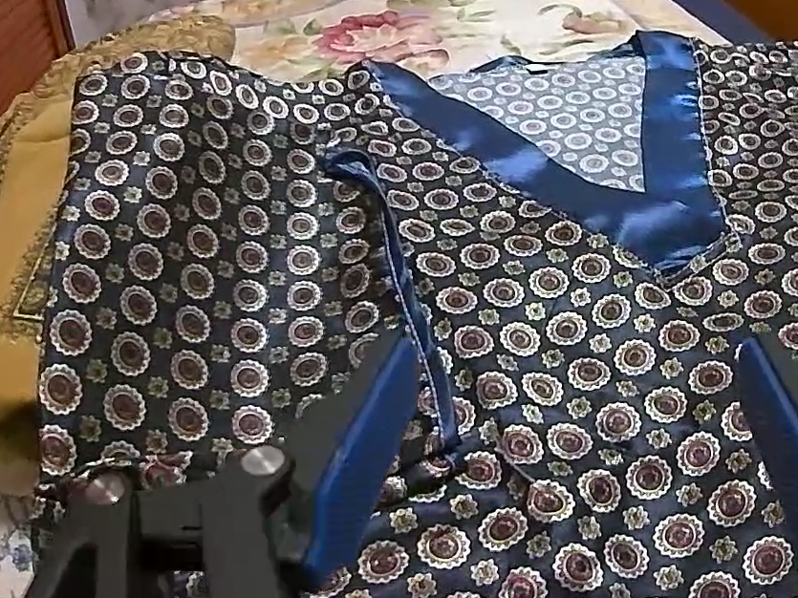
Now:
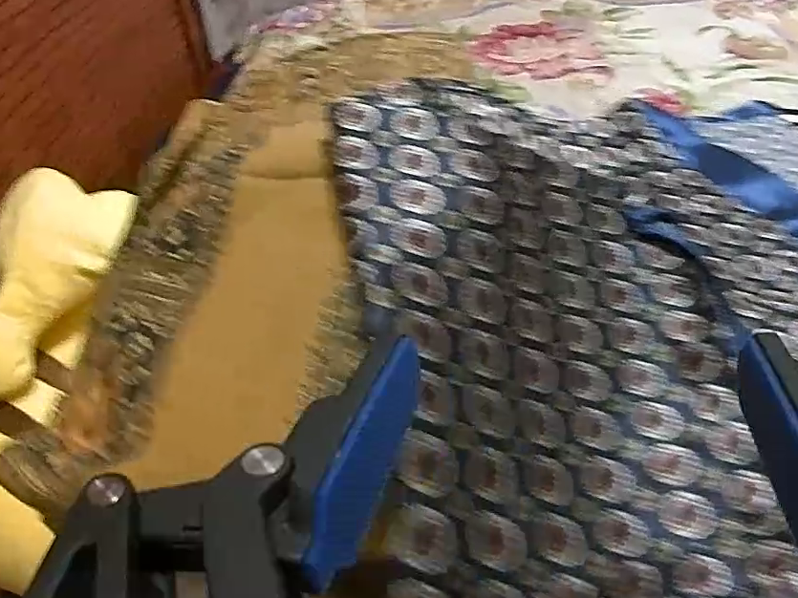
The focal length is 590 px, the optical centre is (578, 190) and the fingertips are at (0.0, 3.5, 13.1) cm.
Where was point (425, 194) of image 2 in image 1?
[130, 140]
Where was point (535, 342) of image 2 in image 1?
[204, 259]
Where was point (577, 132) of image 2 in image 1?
[310, 92]
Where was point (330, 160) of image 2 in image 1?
[71, 122]
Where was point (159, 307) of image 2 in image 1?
out of view
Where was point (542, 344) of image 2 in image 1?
[211, 261]
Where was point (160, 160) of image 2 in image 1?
out of view
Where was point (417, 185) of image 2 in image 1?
[124, 134]
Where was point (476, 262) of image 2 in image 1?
[155, 191]
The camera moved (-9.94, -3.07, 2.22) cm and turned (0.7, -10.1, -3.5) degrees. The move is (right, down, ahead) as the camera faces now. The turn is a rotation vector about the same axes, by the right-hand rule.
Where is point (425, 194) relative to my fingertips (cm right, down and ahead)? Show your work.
In image 1: (130, 140)
Lens distortion: too large to triangulate
Depth by eye ≈ 20.9 cm
Right of the camera ≈ -5.6 cm
Down from the camera ≈ 0.2 cm
From the fingertips = (right, down, depth) - fingertips = (-5.6, 0.2, 20.9) - (0.0, 3.5, 13.1) = (-5.6, -3.3, 7.8) cm
If I closed now, would that point be between the fingertips? no
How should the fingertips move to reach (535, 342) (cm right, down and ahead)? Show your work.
In image 1: (204, 259)
Lens distortion: too large to triangulate
Depth by eye ≈ 20.1 cm
Right of the camera = (x - centre x) · depth / focal length = (535 - 578) · 20.1 / 590 = -1.5 cm
Down from the camera = (y - centre y) · depth / focal length = (342 - 190) · 20.1 / 590 = 5.2 cm
From the fingertips = (right, down, depth) - fingertips = (-1.5, 5.2, 20.1) - (0.0, 3.5, 13.1) = (-1.5, 1.7, 7.0) cm
If I closed now, would that point be between the fingertips? no
